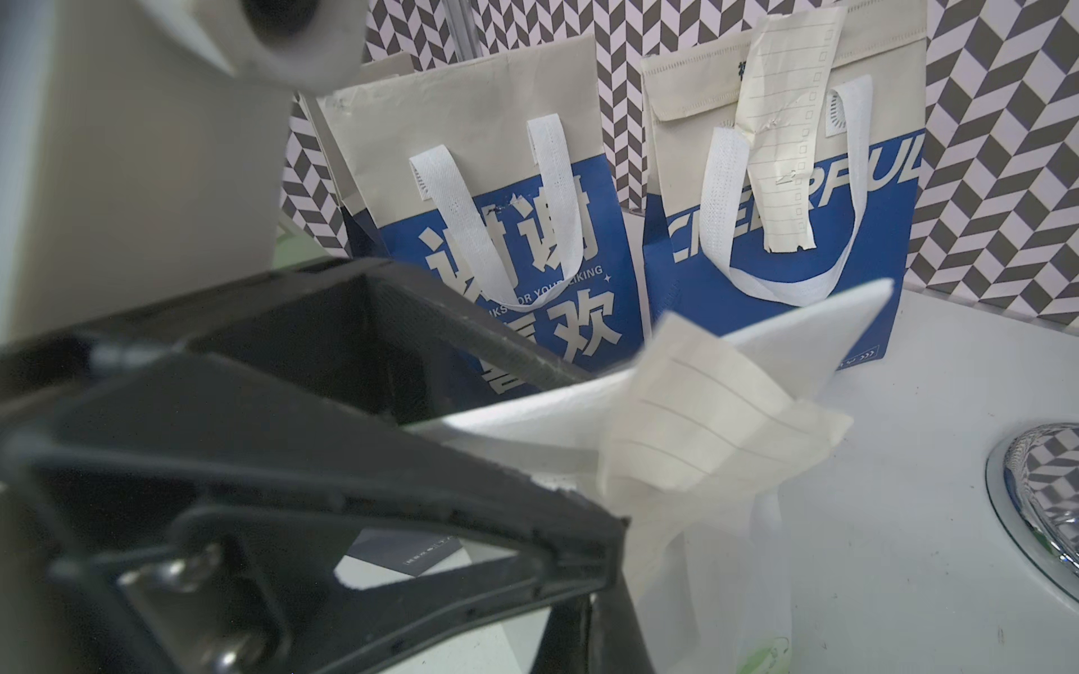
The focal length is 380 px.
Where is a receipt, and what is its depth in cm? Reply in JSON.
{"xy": [792, 48], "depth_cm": 23.1}
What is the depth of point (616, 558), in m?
0.07
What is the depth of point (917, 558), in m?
0.28
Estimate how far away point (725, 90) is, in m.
0.24
